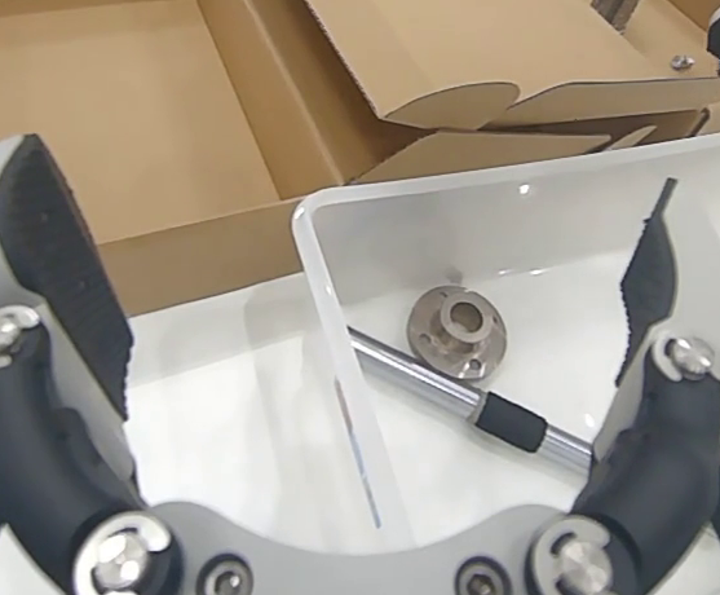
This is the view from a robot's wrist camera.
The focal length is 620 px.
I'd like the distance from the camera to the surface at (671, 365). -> 8.8 cm.
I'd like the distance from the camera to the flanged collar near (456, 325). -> 36.1 cm.
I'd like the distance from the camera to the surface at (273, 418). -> 33.8 cm.
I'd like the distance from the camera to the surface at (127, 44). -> 45.4 cm.
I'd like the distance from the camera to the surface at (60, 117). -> 40.6 cm.
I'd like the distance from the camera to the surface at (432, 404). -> 35.4 cm.
